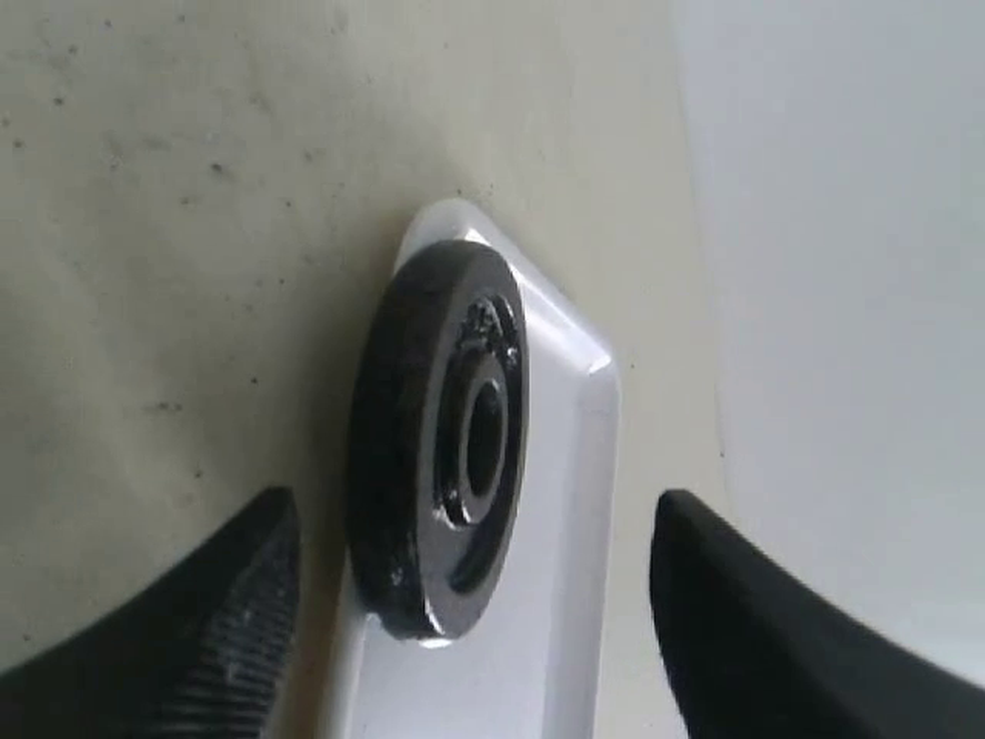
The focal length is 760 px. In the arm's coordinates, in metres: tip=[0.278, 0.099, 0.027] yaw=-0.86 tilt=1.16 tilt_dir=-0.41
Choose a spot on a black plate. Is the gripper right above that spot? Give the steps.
Black plate: pixel (408, 461)
Where the gripper would land: (253, 511)
Offset right in the picture ≈ 0.010 m
Offset up in the picture ≈ 0.010 m
Picture right, in the arm's axes = (cos(yaw), sin(yaw)) = (cos(-0.86), sin(-0.86)) = (0.652, -0.758)
Picture up, in the arm's axes = (-sin(yaw), cos(yaw)) = (0.758, 0.652)
Move = offset right · picture right + offset up · picture up = 0.010 · (0.652, -0.758) + 0.010 · (0.758, 0.652) = (0.014, -0.001) m
Target = tip + move = (0.278, 0.099) + (0.014, -0.001) = (0.292, 0.098) m
Length of the move = √(0.014² + (-0.001)²) = 0.014 m
Lined up (within 0.02 m)? 0.014 < 0.02, so yes
